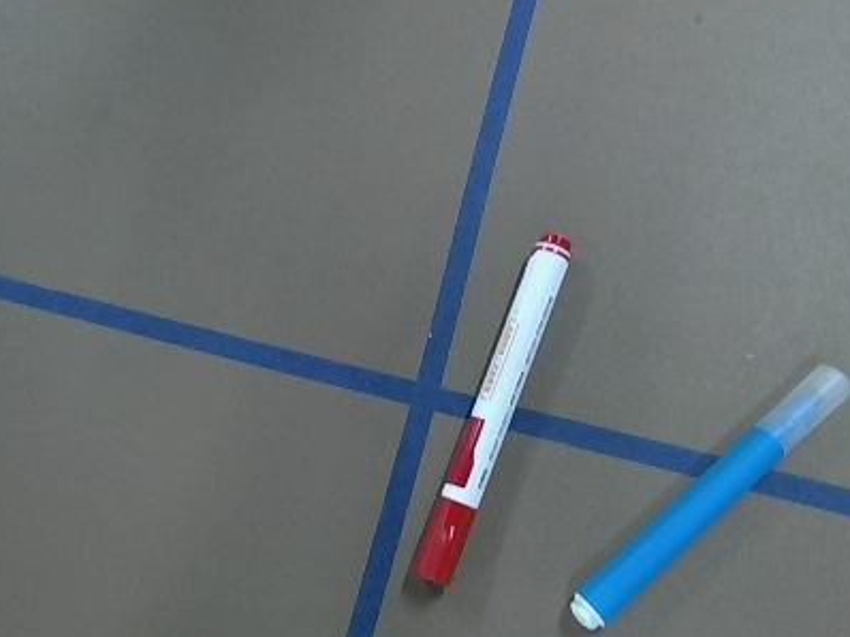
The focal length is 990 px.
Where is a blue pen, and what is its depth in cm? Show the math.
Pixel: (823, 392)
Edge pixels: (580, 618), (841, 372)
Apparent size = sqrt((841 - 580)**2 + (618 - 372)**2) = 359 px
True size ~ 13.4 cm
Distance from the camera = focal length * true size / apparent size = 990 * 13.4 / 359 = 37.0 cm
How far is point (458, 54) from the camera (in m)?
0.432
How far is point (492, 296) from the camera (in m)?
0.403
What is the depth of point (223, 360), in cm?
41.1
